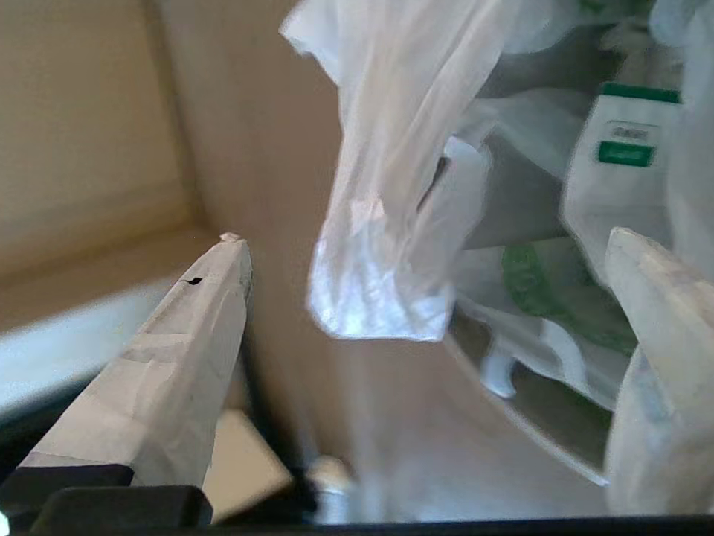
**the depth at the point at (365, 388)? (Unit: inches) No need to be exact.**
43 inches

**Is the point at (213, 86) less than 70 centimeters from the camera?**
no

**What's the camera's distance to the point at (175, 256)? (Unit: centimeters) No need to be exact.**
152 centimeters

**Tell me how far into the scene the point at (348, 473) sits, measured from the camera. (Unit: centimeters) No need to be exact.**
140 centimeters

